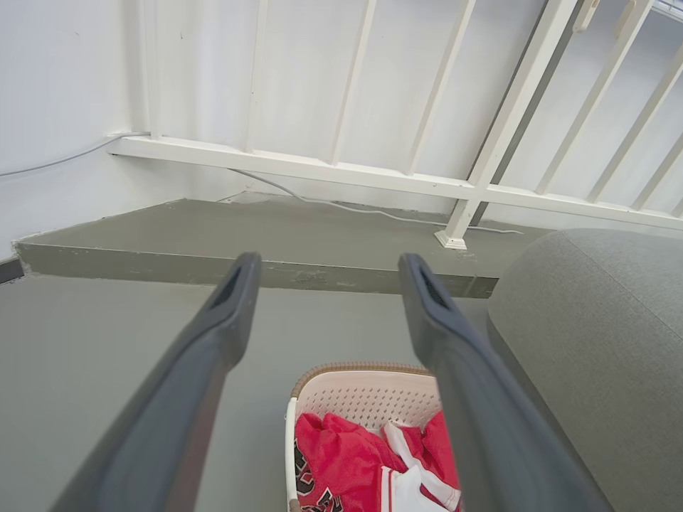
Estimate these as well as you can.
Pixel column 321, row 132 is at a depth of 960 mm.
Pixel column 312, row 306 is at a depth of 754 mm.
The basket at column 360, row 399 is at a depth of 518 mm.
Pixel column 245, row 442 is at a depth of 500 mm.
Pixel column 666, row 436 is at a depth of 400 mm.
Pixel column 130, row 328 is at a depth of 596 mm.
